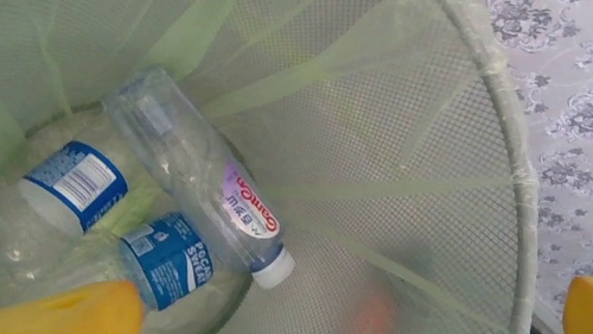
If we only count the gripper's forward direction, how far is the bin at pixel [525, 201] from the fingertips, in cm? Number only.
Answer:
11.8
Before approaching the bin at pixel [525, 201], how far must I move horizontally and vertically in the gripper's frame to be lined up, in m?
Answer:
right by 0.085 / down by 0.055
